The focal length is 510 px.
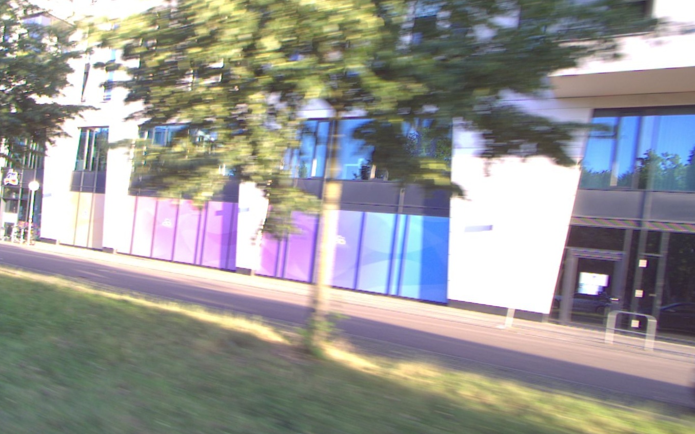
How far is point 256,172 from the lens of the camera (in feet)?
21.5

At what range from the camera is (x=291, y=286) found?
779 inches

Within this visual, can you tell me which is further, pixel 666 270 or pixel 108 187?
pixel 108 187

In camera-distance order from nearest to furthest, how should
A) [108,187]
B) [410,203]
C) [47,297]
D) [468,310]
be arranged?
1. [47,297]
2. [468,310]
3. [410,203]
4. [108,187]

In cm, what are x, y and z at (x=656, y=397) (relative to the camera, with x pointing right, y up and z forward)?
(472, -269, 811)

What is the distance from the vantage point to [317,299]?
245 inches

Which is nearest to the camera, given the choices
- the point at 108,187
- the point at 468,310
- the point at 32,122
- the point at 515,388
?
the point at 515,388

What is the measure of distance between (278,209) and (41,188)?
102 ft

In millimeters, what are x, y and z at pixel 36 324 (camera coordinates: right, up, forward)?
(-4324, -1418, 6538)

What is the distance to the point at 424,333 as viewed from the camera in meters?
11.5

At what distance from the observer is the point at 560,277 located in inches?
687

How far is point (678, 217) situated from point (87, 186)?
2780 cm

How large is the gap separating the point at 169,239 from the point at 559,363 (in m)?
20.2

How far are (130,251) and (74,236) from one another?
4.90 metres

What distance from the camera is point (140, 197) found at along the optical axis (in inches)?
237

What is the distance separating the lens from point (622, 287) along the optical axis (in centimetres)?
1665

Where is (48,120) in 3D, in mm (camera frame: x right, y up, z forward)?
(-6950, 2173, 11366)

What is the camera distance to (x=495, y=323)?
607 inches

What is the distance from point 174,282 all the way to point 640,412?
1368cm

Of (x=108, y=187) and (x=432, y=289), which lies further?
(x=108, y=187)

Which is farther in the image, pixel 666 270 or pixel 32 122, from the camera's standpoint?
pixel 666 270

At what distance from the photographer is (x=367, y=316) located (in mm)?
13624

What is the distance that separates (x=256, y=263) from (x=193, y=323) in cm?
1507
